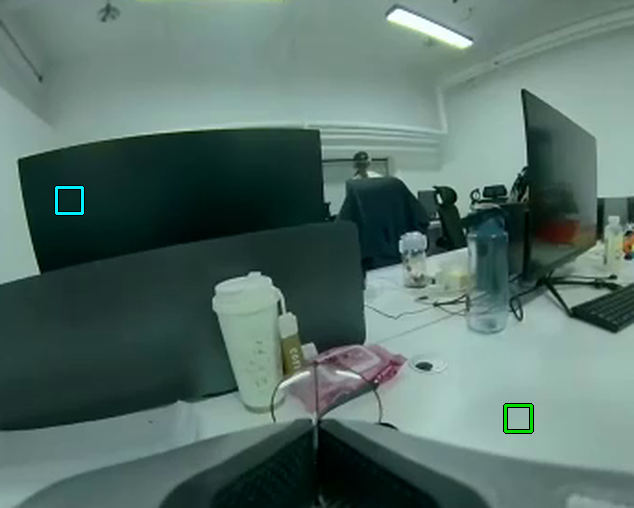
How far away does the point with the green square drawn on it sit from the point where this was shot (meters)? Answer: 0.28
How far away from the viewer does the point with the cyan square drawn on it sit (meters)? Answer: 0.40
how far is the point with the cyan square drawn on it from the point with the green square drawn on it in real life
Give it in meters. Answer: 0.78
